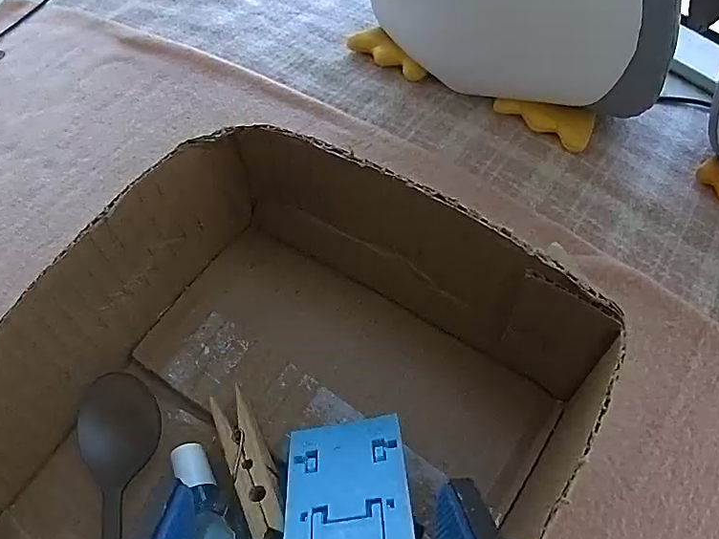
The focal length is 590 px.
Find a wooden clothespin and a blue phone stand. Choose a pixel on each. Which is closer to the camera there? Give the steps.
Wooden clothespin: at (247, 465), depth ~ 19.4 cm
Blue phone stand: at (353, 536), depth ~ 15.8 cm
Compare the depths: 15.8 < 19.4
Answer: blue phone stand
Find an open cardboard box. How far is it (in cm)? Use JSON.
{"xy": [5, 346], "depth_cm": 18.2}
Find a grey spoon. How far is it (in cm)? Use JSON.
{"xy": [119, 430], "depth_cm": 20.7}
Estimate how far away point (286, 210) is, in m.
0.240
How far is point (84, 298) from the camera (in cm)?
20.3
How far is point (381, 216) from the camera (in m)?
0.206
